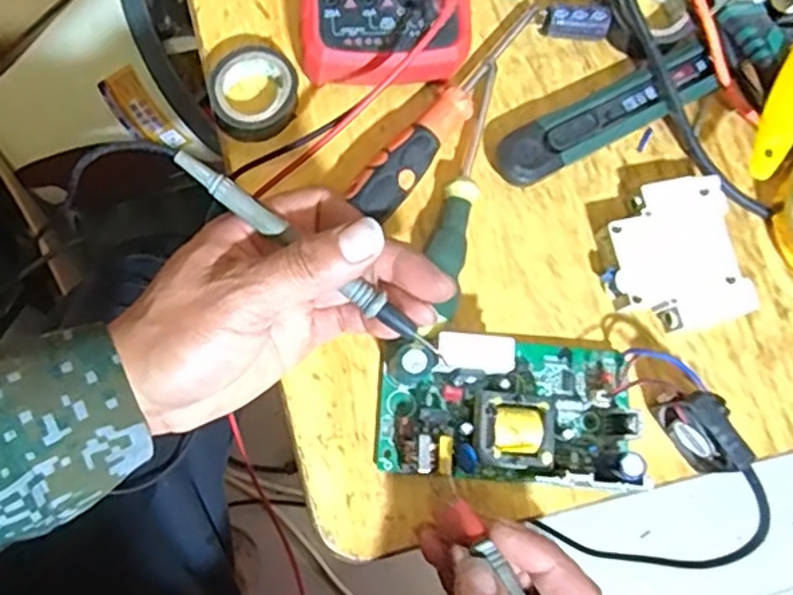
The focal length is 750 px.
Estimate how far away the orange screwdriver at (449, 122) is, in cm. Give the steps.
Edge pixels: (537, 0), (361, 212)
Physical size across the view ≈ 14.6 cm
Size in pixels = √((537 − 361)² + (212 − 0)²) = 276 px
Distance = focal length × physical size ÷ size in pixels = 750 × 14.6 ÷ 276 = 39.7 cm
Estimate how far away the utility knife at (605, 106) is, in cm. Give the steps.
Edge pixels: (497, 170), (709, 62)
Physical size across the view ≈ 12.8 cm
Size in pixels = √((709 − 497)² + (170 − 62)²) = 238 px
Distance = focal length × physical size ÷ size in pixels = 750 × 12.8 ÷ 238 = 40.3 cm
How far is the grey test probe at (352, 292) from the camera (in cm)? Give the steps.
Edge pixels: (173, 155), (436, 350)
Physical size across the view ≈ 14.1 cm
Size in pixels = √((436 − 173)² + (350 − 155)²) = 327 px
Distance = focal length × physical size ÷ size in pixels = 750 × 14.1 ÷ 327 = 32.3 cm
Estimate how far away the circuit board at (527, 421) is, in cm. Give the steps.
Edge pixels: (377, 403), (641, 424)
Physical size across the view ≈ 12.8 cm
Size in pixels = √((641 − 377)² + (424 − 403)²) = 265 px
Distance = focal length × physical size ÷ size in pixels = 750 × 12.8 ÷ 265 = 36.2 cm
